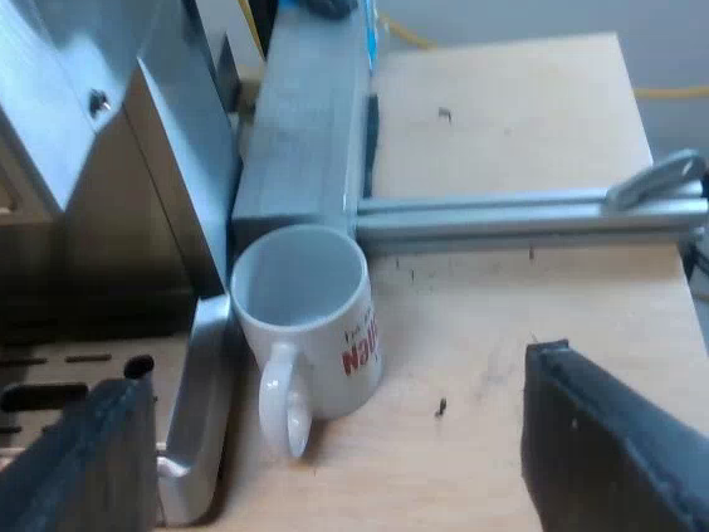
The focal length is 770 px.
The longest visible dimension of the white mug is 0.121 metres.
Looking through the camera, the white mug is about 0.497 metres away.
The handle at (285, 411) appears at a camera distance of 0.413 metres.
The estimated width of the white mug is 0.074 metres.
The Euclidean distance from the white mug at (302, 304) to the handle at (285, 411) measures 0.098 metres.
